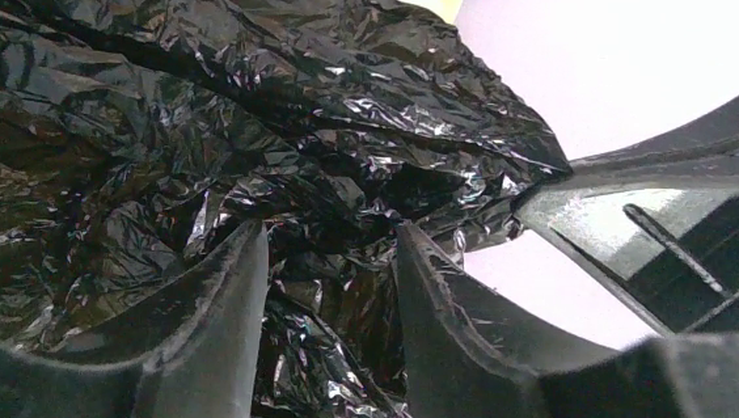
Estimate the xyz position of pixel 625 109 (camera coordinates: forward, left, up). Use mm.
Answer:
(684, -306, 120)

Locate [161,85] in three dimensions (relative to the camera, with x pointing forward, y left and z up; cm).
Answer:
(10.6, 4.0, 2.4)

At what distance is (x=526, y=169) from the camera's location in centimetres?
16.5

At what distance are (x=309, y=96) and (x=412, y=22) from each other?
5.4 cm

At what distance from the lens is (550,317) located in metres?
0.782

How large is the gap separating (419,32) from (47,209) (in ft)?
0.362

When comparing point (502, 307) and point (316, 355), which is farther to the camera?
point (316, 355)

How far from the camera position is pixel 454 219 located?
0.571 feet

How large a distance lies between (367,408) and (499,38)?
23.53 inches

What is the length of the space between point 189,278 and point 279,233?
7.3 cm

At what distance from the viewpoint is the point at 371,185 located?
0.152m

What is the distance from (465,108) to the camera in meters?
0.153

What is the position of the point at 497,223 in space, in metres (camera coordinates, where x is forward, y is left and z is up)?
(0.181, -0.040, -0.004)

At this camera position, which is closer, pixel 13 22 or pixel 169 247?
pixel 13 22

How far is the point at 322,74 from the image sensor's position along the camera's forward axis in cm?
12.7

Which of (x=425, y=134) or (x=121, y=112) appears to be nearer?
(x=121, y=112)

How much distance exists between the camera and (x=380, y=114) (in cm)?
13.5

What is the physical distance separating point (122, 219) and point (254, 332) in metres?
0.055

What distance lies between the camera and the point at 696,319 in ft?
0.644

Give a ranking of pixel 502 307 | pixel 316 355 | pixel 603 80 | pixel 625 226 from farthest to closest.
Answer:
1. pixel 603 80
2. pixel 316 355
3. pixel 625 226
4. pixel 502 307

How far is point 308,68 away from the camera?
0.126 m

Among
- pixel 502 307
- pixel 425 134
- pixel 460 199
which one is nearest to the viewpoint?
pixel 502 307

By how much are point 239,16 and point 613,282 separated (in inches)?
5.82
